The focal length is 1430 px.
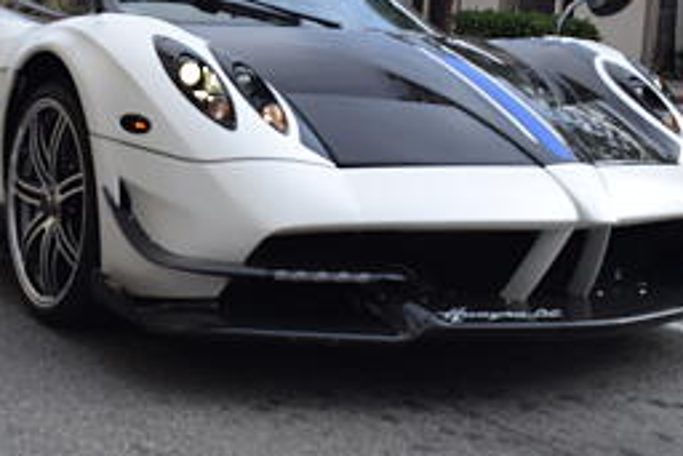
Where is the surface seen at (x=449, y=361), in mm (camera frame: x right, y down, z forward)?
(306, 381, 4152)

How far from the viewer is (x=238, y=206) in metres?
3.49

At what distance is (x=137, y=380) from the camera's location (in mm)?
3817

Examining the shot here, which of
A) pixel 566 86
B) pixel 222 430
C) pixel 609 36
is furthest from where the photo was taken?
pixel 609 36

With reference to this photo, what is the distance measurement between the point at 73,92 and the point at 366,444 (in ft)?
4.58

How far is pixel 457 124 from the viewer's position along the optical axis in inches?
155

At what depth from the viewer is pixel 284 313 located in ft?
11.9

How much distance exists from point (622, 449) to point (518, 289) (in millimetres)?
482

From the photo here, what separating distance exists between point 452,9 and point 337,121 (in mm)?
27875

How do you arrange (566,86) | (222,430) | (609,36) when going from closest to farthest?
(222,430), (566,86), (609,36)

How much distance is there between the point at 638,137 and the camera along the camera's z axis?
14.3 feet

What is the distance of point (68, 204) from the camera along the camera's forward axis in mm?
4096

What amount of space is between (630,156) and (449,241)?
2.58 feet

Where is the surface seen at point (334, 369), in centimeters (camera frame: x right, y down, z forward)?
(-2, 39, 401)

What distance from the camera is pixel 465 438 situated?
3.51 m

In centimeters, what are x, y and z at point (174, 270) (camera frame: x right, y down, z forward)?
(-42, 11, 357)

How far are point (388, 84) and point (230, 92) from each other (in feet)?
1.78

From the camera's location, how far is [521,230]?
366 centimetres

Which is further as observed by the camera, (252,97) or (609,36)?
(609,36)

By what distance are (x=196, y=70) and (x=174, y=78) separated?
6 cm

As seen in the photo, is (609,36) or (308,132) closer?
(308,132)

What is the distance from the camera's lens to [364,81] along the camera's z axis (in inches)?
160
